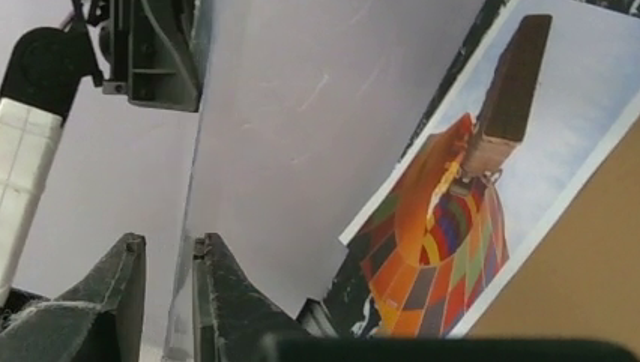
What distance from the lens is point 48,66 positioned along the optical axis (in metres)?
0.475

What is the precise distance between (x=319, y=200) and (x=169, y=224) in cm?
20.9

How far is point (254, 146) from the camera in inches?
34.25

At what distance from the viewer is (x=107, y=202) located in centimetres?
83.2

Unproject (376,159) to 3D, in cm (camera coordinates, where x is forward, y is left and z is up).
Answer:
(92.2, -7.2, 2.9)

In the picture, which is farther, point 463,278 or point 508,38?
point 508,38

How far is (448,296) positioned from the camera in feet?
2.296

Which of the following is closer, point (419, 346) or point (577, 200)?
point (419, 346)

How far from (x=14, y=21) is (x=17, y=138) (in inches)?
13.63

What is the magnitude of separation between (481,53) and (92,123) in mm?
494

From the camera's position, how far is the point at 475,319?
65.1 cm

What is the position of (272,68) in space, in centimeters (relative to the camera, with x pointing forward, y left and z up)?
(85.0, 6.4, 14.7)

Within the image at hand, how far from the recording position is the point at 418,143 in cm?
88.7

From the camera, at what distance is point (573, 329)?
0.553 meters

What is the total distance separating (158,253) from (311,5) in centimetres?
38.6

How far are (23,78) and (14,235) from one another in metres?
0.126

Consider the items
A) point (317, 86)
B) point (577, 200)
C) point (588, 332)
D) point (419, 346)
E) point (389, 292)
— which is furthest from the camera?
point (317, 86)

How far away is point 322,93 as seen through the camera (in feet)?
2.878

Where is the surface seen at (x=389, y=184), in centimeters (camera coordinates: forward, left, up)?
(90.8, -8.9, -0.4)

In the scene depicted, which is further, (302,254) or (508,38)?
(302,254)

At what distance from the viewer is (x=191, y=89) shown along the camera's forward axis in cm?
39.3

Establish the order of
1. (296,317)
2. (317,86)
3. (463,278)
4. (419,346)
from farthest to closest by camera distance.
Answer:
(296,317) > (317,86) > (463,278) > (419,346)

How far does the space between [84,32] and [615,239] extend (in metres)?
0.444
